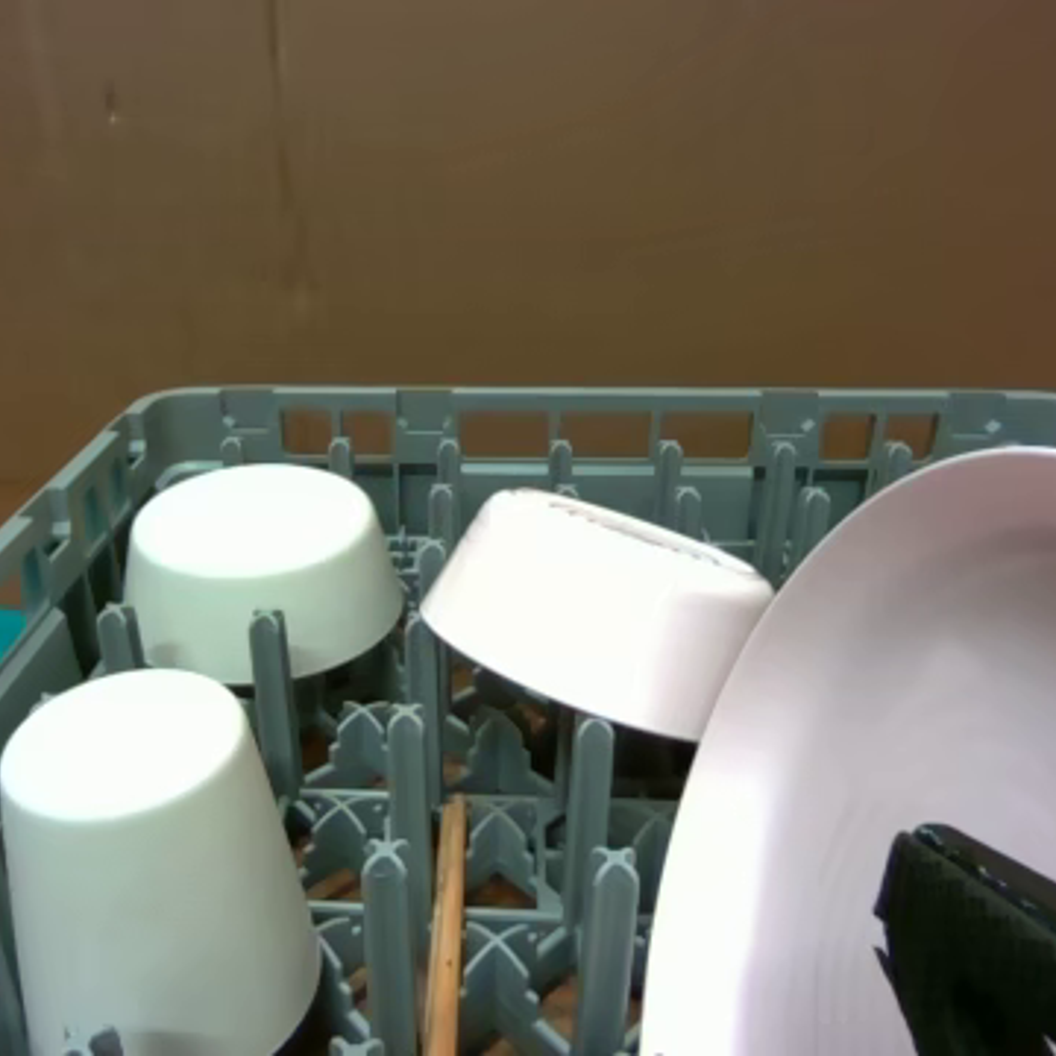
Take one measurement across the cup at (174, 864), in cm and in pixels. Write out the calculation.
Physical size ≈ 6.4 cm
Endpoints: (11, 885), (288, 850)
Size in pixels = √((288 - 11)² + (885 - 850)²) = 279 px
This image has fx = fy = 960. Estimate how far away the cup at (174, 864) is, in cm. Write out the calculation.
Depth = focal length · physical size / size in pixels = 960 · 6.4 / 279 = 22.0 cm
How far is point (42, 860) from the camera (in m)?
0.21
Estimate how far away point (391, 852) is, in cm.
22.1
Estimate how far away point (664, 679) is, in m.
0.27
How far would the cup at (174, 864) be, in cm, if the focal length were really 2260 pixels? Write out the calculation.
Depth = focal length · physical size / size in pixels = 2260 · 6.4 / 279 = 51.8 cm
